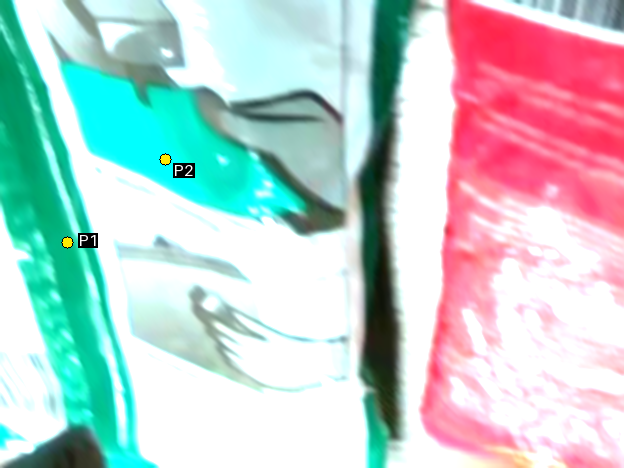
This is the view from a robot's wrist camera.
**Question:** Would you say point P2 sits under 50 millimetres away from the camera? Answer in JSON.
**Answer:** {"answer": false}

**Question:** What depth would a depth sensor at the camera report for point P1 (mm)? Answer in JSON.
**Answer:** {"answer_mm": 145}

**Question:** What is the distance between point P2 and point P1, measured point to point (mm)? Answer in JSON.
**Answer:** {"answer_mm": 39}

